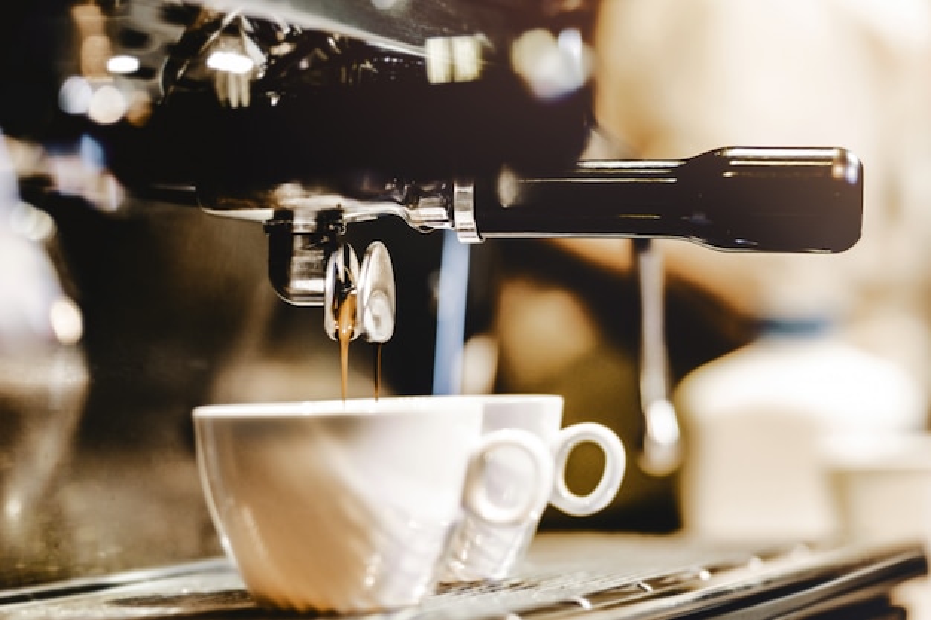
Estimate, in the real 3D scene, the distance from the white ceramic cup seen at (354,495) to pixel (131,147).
6.6 in
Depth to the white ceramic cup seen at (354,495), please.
21.9 in
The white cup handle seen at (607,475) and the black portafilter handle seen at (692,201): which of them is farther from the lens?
the white cup handle
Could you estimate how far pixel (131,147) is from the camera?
25.7 in
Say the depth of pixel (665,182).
22.5 in
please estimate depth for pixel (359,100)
24.5 in
